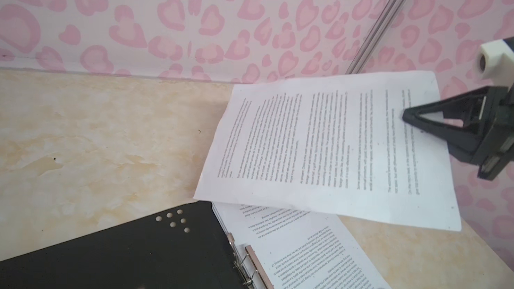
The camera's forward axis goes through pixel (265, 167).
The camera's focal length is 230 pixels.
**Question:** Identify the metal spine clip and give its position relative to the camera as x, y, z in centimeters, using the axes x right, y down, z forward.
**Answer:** (-1.7, 13.8, 31.8)

